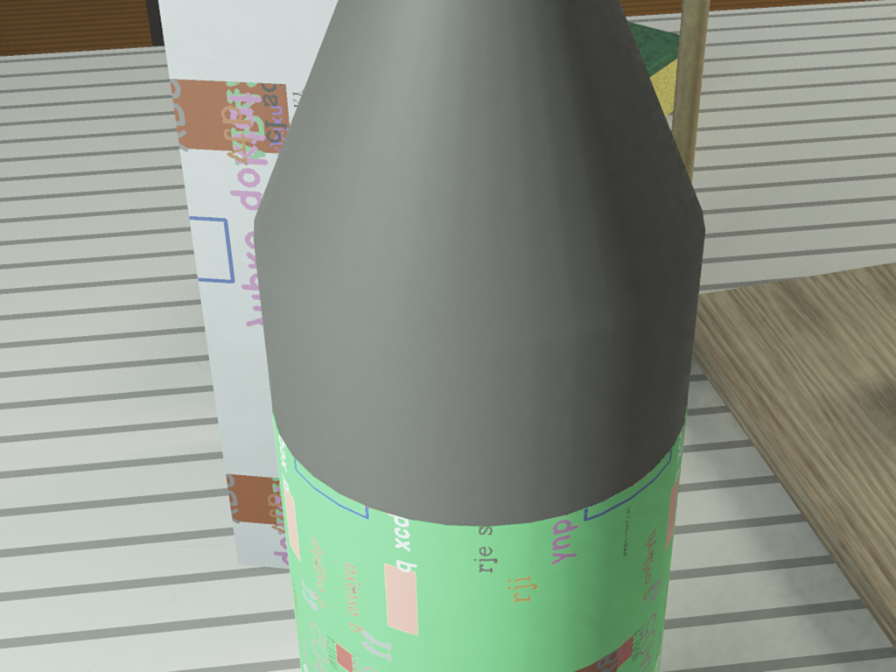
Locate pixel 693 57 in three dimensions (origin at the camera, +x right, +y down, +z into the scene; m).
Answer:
(0.082, -0.094, 0.467)

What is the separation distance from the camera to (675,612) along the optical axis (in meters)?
0.411

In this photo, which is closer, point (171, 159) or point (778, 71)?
point (171, 159)

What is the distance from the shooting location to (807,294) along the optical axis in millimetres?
529

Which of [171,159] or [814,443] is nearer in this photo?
[814,443]

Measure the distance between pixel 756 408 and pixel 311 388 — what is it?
0.920 ft

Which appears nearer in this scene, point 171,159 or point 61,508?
point 61,508

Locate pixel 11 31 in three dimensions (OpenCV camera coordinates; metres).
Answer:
(-0.963, -0.672, 3.067)

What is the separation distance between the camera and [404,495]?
0.224 m

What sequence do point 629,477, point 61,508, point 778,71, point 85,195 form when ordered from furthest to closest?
point 778,71, point 85,195, point 61,508, point 629,477

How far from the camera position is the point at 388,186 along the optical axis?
0.202 m

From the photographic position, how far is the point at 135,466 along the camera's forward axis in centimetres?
46.9

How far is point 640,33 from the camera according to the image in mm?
676

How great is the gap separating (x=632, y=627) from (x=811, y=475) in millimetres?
206

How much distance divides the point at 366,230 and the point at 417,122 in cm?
1.8

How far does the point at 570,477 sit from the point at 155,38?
237.2 cm

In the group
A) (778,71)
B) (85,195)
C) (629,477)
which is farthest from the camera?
(778,71)

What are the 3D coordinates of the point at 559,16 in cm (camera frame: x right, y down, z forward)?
(1.6, -4.6, 19.8)

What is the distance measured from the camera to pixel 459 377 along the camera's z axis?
0.208 meters

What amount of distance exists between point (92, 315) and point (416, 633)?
1.104ft

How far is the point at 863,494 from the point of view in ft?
1.431

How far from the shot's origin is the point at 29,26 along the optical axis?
309.0 centimetres
